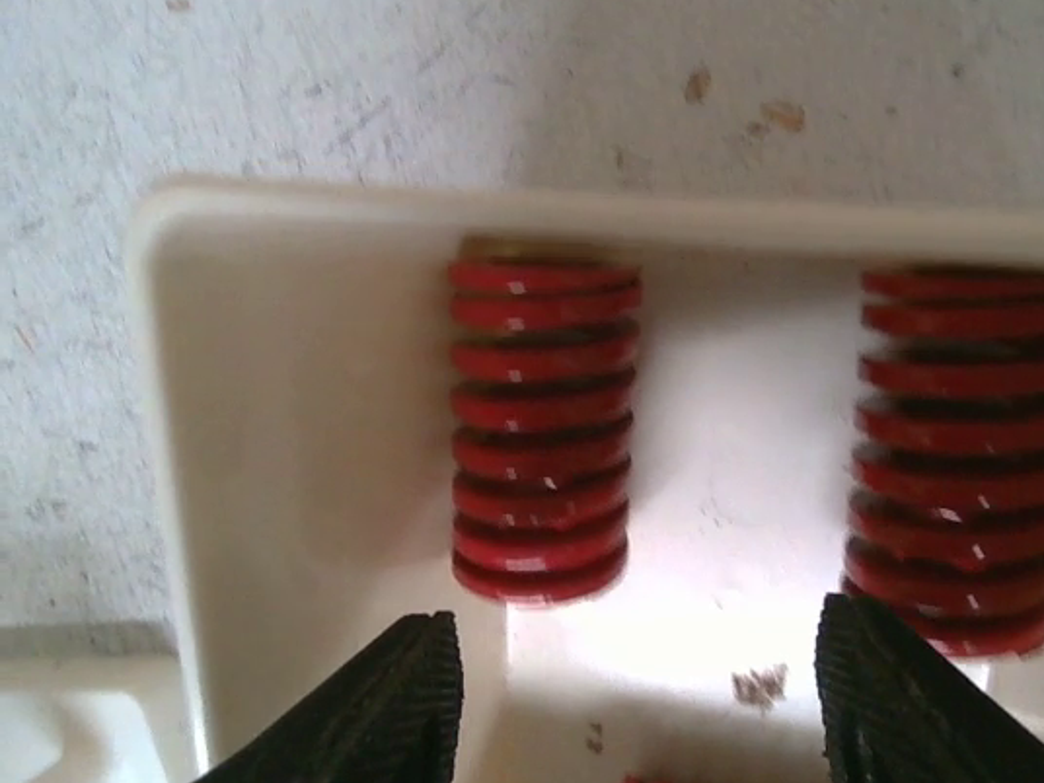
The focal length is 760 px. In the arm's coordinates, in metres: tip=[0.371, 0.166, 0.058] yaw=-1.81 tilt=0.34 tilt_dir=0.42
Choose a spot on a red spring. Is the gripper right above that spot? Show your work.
Red spring: pixel (542, 359)
Where the gripper would land: (679, 517)
Error right in the image ≈ -0.013 m
Error up in the image ≈ 0.034 m
Image right, in the arm's axes = (cos(yaw), sin(yaw)) = (cos(-1.81), sin(-1.81)) = (-0.237, -0.972)
Image up, in the arm's axes = (-sin(yaw), cos(yaw)) = (0.972, -0.237)
Move = error right × image right + error up × image up = -0.013 × (-0.237, -0.972) + 0.034 × (0.972, -0.237) = (0.036, 0.005) m
Goal = tip + move = (0.371, 0.166) + (0.036, 0.005) = (0.407, 0.171) m
Distance to move = √(0.036² + 0.005²) = 0.036 m
Lined up (within 0.02 m)? 0.036 ≥ 0.02, so no
